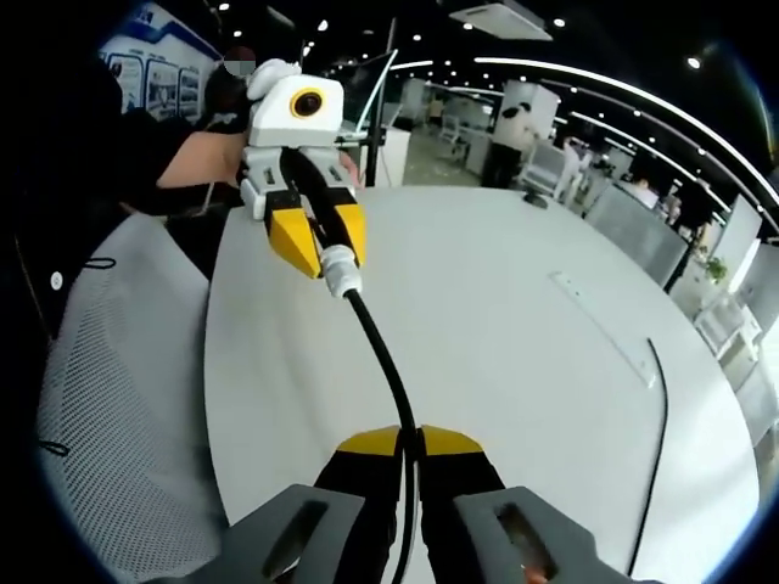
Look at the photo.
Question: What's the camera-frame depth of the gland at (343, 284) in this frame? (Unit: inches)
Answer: Close to 5.4 in.

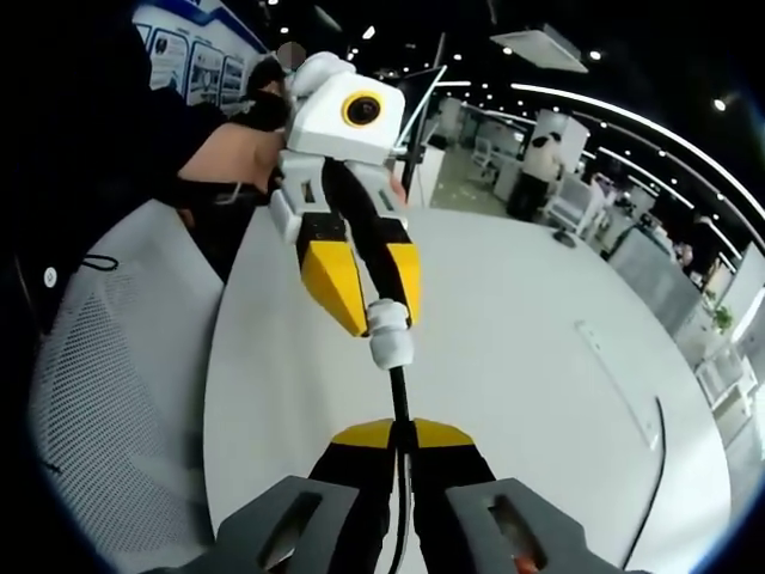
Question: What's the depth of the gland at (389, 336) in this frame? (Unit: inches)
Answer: Close to 4.3 in.

